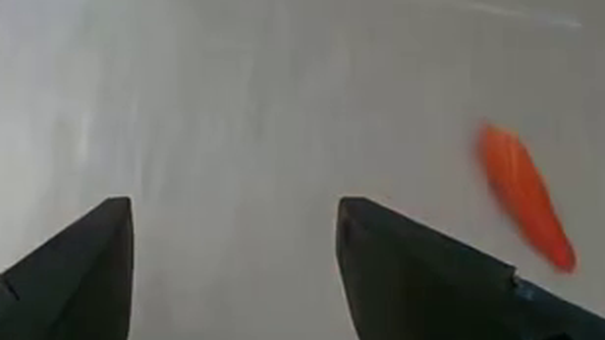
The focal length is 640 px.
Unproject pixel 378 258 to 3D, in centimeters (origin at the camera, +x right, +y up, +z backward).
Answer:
(1.0, -1.2, -9.5)

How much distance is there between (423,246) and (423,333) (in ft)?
0.038

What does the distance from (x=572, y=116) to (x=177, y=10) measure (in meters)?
0.159

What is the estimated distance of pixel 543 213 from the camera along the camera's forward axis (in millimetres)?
240

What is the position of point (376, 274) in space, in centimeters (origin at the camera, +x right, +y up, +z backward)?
(1.0, -1.5, -9.6)

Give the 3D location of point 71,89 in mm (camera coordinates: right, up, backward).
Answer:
(-76, 26, -200)

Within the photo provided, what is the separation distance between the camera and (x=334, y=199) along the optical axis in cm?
22.6

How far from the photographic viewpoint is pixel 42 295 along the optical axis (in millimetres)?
68

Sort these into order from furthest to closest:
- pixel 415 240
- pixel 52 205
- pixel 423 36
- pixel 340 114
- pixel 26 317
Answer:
pixel 423 36, pixel 340 114, pixel 52 205, pixel 415 240, pixel 26 317

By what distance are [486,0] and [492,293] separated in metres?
0.215

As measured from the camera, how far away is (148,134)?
0.206 meters

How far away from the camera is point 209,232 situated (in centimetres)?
20.7

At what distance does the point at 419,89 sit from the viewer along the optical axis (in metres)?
0.248

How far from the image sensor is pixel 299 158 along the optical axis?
224mm

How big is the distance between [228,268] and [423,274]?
5.20 inches

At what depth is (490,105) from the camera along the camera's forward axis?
10.14 inches

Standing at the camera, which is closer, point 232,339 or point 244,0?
point 232,339

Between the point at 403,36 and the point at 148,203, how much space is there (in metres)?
0.118

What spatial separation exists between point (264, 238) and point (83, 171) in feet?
0.207

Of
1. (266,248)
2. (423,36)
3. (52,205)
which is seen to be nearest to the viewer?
(52,205)

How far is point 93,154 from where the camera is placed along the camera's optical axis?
0.650 ft

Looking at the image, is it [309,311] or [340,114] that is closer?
[309,311]

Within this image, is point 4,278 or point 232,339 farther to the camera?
point 232,339
